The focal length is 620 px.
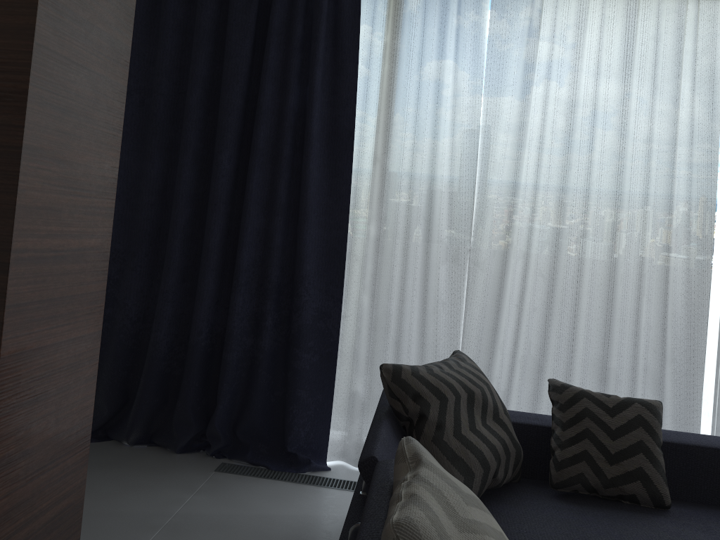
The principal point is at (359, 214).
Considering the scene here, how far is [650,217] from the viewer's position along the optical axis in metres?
2.95

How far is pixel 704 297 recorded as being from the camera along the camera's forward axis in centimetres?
288

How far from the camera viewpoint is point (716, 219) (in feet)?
9.82

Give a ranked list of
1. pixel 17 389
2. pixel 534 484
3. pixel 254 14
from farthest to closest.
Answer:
1. pixel 254 14
2. pixel 534 484
3. pixel 17 389

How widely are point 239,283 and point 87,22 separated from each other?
159 cm

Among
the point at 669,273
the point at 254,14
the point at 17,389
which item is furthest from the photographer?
the point at 254,14

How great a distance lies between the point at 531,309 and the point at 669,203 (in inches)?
31.6

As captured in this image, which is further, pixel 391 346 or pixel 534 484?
pixel 391 346

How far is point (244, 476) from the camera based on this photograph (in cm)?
284

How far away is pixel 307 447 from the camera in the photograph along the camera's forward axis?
3.04 meters

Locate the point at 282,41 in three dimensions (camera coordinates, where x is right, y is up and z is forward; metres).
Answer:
(-0.39, 0.87, 3.11)

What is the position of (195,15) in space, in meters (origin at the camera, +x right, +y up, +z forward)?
(-0.85, 1.03, 3.19)

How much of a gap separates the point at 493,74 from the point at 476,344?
52.2 inches

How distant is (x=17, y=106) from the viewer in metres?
1.49

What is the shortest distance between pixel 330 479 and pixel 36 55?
2.24 m

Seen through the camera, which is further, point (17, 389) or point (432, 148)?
point (432, 148)

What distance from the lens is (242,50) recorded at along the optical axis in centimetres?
309

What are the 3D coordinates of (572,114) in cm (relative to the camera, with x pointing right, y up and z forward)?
(101, 48, 295)

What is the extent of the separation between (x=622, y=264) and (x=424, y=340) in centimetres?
101

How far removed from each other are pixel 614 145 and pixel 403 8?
1.22 m

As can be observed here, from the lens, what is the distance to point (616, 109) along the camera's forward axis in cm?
295

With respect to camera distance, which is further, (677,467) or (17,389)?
(677,467)

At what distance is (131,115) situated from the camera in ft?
10.4
